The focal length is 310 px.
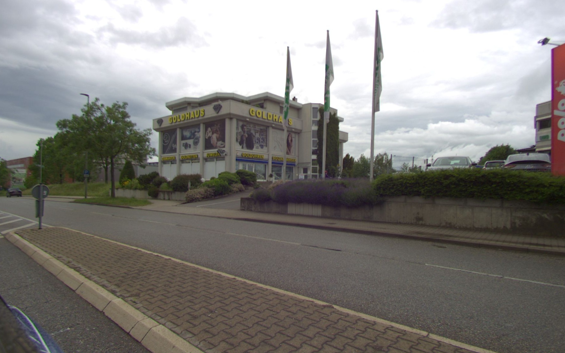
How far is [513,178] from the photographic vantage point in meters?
9.48

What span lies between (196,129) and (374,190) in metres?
31.4

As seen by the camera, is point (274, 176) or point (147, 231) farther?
point (274, 176)

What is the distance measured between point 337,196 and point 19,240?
10438mm

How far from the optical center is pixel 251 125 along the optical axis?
37690mm

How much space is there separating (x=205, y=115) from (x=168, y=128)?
8738mm

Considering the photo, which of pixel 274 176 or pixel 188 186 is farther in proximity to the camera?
pixel 274 176

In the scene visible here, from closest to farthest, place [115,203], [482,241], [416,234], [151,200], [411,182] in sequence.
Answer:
[482,241] < [416,234] < [411,182] < [115,203] < [151,200]

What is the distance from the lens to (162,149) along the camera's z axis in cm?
4474

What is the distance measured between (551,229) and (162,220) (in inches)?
552

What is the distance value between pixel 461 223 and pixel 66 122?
30261mm

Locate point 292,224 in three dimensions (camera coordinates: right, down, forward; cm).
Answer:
(40, 182, 1215)

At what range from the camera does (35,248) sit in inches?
255

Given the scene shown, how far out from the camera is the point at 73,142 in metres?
24.9

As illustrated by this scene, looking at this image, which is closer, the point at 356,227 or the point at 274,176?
the point at 356,227

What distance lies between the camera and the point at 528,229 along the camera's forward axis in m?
9.19

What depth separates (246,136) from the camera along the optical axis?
36900 millimetres

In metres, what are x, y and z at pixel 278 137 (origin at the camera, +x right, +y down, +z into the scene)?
(-0.52, -5.07, 41.53)

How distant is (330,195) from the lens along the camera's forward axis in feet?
43.6

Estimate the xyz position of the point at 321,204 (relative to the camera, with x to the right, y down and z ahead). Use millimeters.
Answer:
(1764, 1244, 13923)

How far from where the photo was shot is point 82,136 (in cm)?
2450

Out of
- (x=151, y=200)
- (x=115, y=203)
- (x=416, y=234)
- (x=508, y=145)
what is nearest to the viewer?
(x=416, y=234)

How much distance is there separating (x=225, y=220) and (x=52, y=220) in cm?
745
